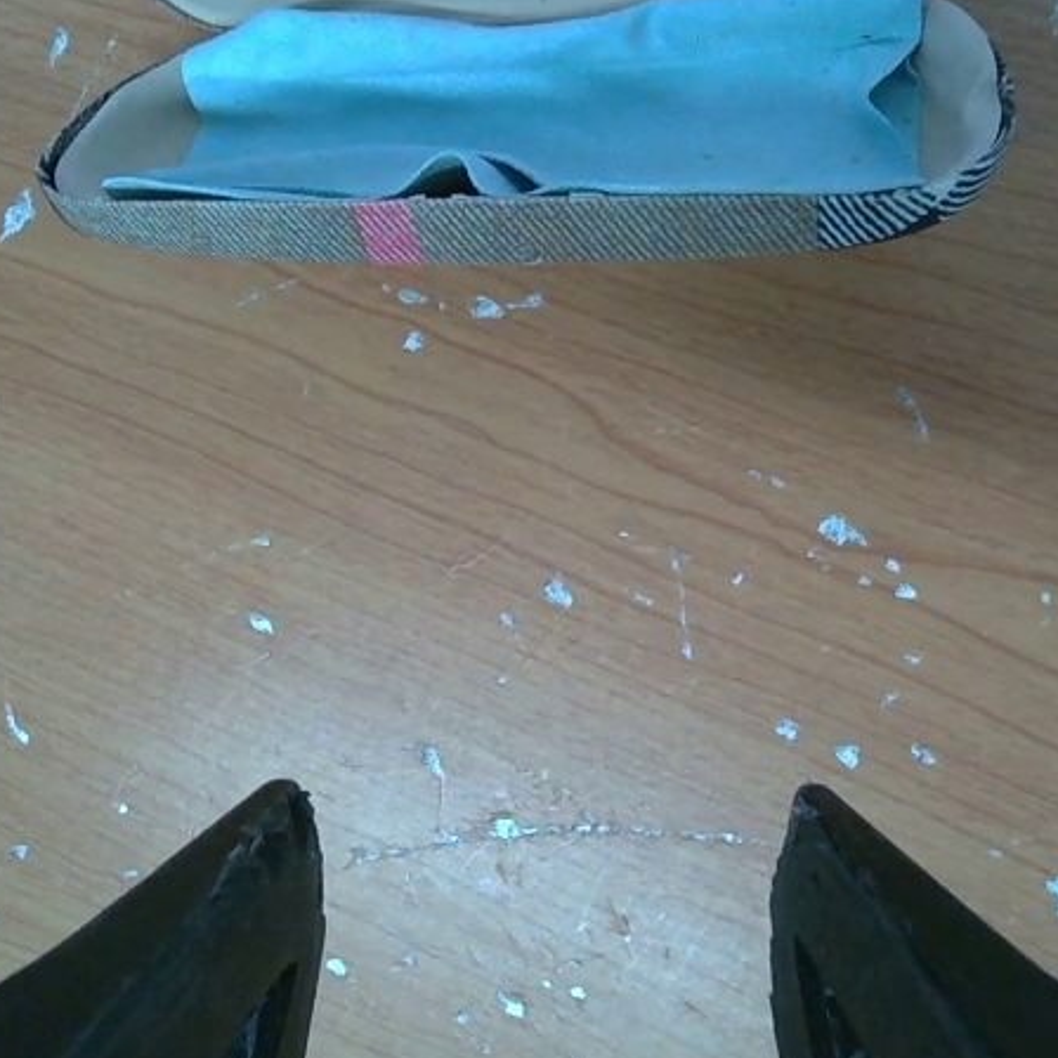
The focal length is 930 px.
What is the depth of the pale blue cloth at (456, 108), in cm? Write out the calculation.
Physical size ≈ 13.1 cm
Edge pixels: (202, 126), (914, 76)
Size in pixels = √((914 - 202)² + (126 - 76)²) = 714 px
Depth = focal length · physical size / size in pixels = 930 · 13.1 / 714 = 17.1 cm
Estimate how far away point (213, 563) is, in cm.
20.7
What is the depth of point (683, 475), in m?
0.18
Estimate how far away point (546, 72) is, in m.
0.17
